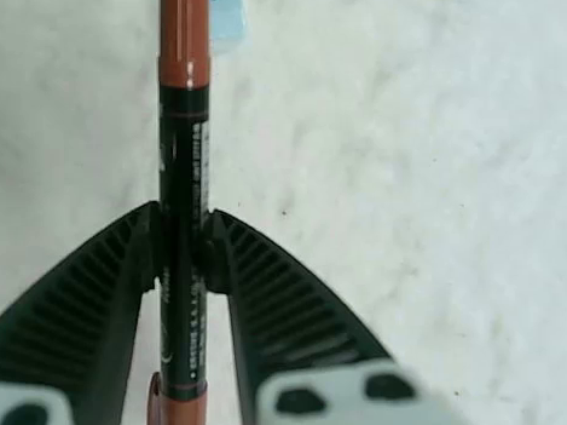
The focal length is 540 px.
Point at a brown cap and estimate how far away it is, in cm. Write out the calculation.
Position in the image: (184, 55)
Edge pixels: (161, 13), (208, 13)
Span in the image = 208 − 161 = 47 px
Real span ≈ 1.0 cm
Depth = focal length × real span / span in the image = 540 × 1.0 / 47 = 11.5 cm
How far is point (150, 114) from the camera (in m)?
0.188
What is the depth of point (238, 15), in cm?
18.2
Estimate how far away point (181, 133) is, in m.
0.127
